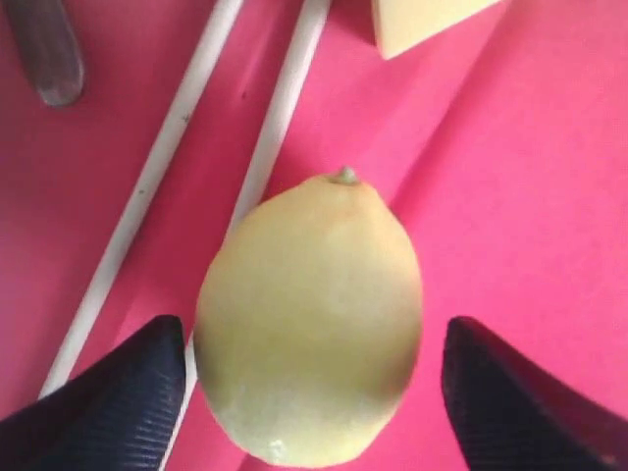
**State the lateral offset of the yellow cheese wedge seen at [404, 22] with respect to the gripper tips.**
right by 1.8 cm

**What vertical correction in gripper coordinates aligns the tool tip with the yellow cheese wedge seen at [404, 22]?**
up by 7.6 cm

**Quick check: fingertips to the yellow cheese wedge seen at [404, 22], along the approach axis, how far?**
0.7 cm

